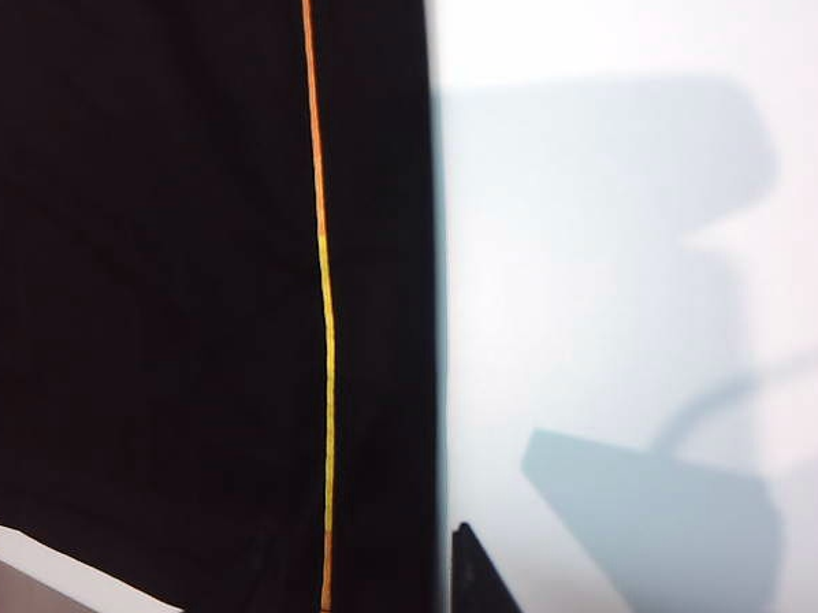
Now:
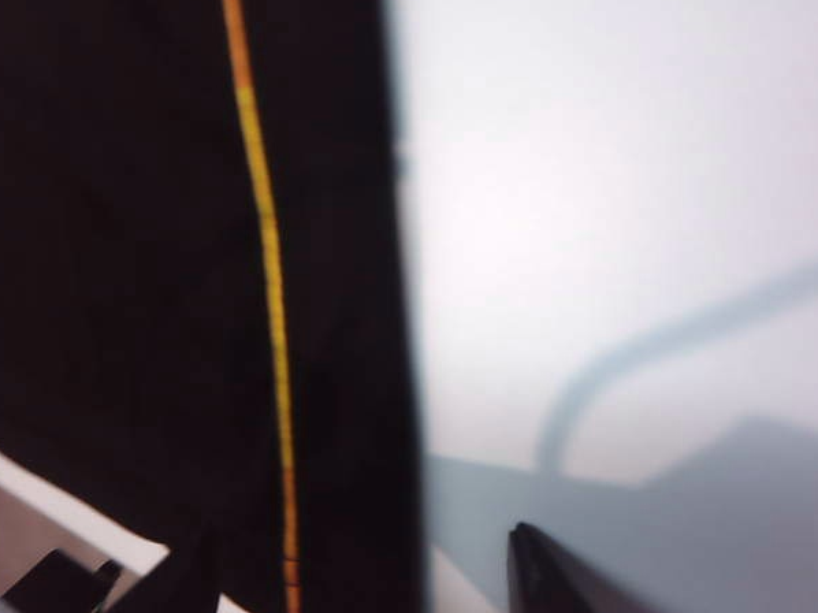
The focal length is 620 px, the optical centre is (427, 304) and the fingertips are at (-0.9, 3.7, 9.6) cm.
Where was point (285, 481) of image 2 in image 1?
[326, 542]
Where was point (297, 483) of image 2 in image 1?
[334, 544]
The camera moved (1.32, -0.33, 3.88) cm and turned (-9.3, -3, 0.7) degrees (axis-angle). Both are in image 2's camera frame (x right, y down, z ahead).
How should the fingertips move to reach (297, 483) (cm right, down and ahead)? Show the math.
In image 1: (334, 544)
Lens distortion: small
With the camera's turn undone = (334, 544) rotated by (9.3, 3, -0.7) degrees = (373, 434)
Parallax in x = 373 − 297 = 76 px
Pixels from centre = 373 − 427 = -54 px
Depth = (focal length × move right − pixels from centre × move ahead) / parallax = (620 × 1.32 − (-54) × 3.88) / 76 = (818.4 − (-209.52)) / 76 = 1027.92 / 76 = 13.5 cm
Right of the camera = (x − centre x) × depth / focal length = (297 − 427) × 13.5 / 620 = -2.8 cm
Down from the camera = (y − centre y) × depth / focal length = (483 − 304) × 13.5 / 620 = 3.9 cm
Offset = (right, down, depth) − fingertips = (-2.8, 3.9, 13.5) − (-0.9, 3.7, 9.6) = (-1.9, 0.2, 3.9) cm
Between the fingers? no
